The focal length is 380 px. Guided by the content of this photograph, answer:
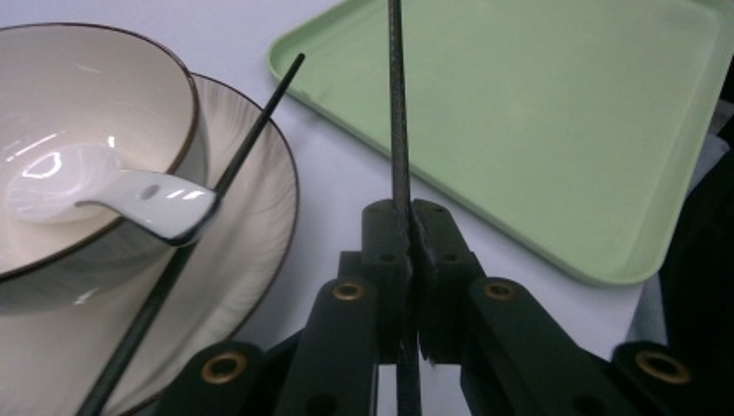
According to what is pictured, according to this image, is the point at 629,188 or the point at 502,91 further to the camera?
the point at 502,91

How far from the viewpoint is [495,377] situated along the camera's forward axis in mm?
60

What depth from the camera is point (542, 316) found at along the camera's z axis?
2.43 inches

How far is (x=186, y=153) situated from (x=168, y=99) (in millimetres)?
43

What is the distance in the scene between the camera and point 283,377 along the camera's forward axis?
2.41 inches

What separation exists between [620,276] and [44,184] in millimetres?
274

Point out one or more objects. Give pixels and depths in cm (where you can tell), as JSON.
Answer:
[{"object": "cream plate", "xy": [262, 260], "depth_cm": 16.8}, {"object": "white spoon", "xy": [106, 184]}, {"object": "cream bowl", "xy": [94, 96], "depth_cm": 16.0}]

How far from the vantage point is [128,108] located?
16.1 cm

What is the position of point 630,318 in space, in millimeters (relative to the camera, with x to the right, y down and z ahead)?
(131, 54, 185)

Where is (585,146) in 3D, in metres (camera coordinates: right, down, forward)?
(0.143, -0.041, 0.245)

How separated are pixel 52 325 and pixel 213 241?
0.229 ft

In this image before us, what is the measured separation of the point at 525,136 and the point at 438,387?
16.6 centimetres

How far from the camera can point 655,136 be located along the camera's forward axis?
0.843ft

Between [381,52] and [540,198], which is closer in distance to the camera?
[540,198]

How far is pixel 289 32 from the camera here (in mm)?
265

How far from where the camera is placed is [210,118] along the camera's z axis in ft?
0.682

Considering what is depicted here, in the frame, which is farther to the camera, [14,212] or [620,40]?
[620,40]

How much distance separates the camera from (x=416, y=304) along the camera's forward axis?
8.4cm
